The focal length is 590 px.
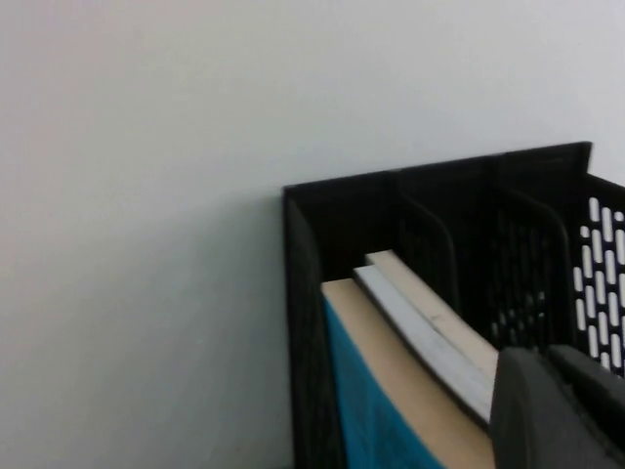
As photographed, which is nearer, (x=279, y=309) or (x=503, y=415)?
(x=503, y=415)

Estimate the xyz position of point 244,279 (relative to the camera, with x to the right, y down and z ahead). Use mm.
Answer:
(-55, 31, 464)

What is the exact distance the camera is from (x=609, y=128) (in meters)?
0.493

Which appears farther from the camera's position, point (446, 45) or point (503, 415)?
point (446, 45)

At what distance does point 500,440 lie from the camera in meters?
0.110

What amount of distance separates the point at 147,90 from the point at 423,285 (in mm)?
222

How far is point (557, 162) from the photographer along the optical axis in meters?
0.448

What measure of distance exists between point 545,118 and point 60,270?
385 millimetres

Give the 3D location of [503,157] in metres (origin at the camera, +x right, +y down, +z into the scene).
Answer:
(0.139, -0.061, 0.440)

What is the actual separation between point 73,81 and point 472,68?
0.280 m

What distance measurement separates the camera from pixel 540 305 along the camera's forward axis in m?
0.408

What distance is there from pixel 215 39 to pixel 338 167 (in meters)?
0.126

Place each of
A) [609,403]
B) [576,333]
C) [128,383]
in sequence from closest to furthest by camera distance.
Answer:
[609,403], [576,333], [128,383]

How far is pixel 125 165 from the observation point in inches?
16.15

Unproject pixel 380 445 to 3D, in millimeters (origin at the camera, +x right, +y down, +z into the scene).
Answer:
(31, 97, 284)

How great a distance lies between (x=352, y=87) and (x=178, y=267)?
0.185 m

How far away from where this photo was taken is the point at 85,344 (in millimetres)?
445

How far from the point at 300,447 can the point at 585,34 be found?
39.1cm

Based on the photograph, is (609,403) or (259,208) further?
(259,208)

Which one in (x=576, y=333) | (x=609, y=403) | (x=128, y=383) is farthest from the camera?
(x=128, y=383)

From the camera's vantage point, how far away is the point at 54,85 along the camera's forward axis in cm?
38.2

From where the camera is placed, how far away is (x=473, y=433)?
9.00 inches

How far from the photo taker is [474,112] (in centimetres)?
45.8
